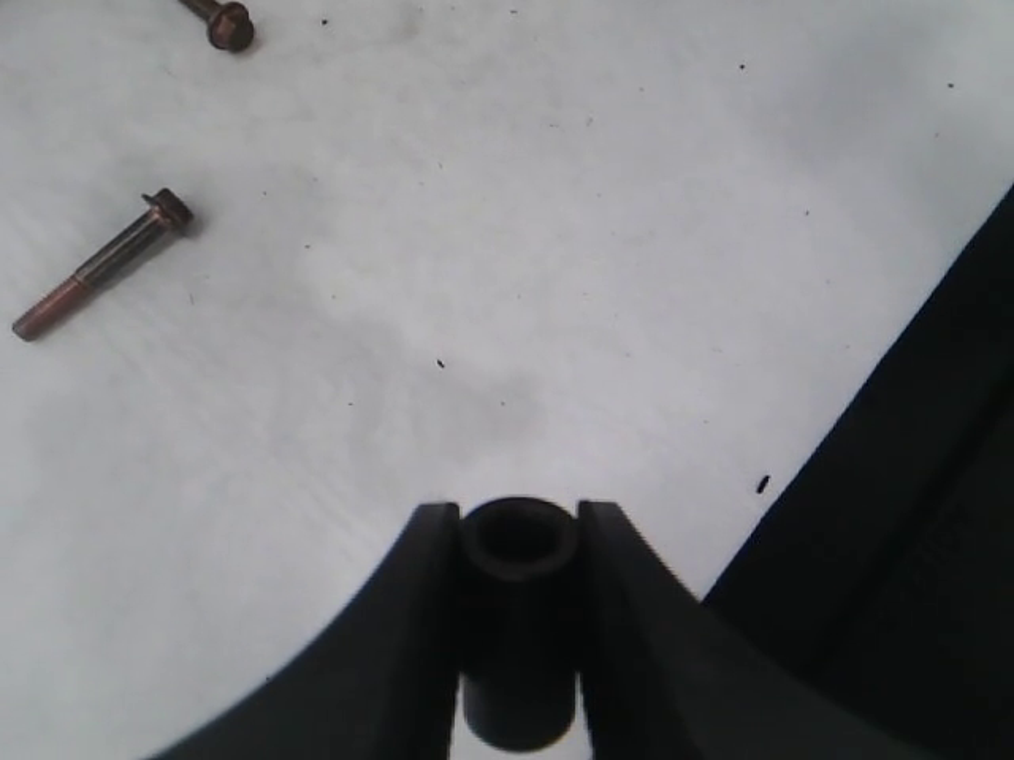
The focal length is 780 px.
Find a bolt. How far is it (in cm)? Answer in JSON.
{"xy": [167, 214], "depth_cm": 29.4}
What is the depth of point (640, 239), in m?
0.34
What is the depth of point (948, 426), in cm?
32.8
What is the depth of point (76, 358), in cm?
28.8
